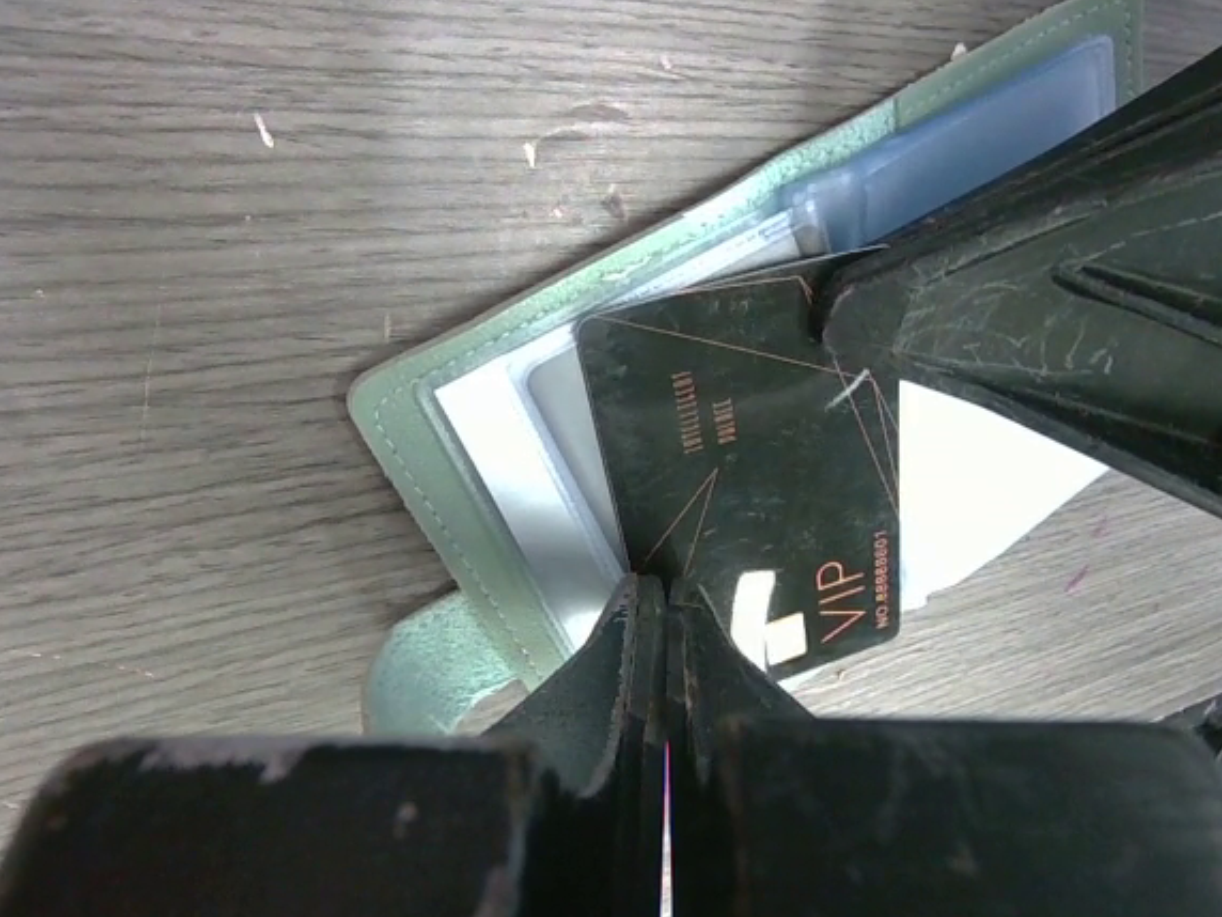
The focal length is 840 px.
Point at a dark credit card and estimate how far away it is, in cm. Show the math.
Pixel: (748, 449)
Endpoints: (619, 512), (897, 443)
Size in pixels = sqrt((897 - 619)^2 + (512 - 443)^2) = 286 px
Real size ≈ 5.3 cm
Distance from the camera = focal length * real size / size in pixels = 840 * 5.3 / 286 = 15.6 cm
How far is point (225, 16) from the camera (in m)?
0.098
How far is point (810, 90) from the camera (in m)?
0.136
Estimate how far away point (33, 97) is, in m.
0.093
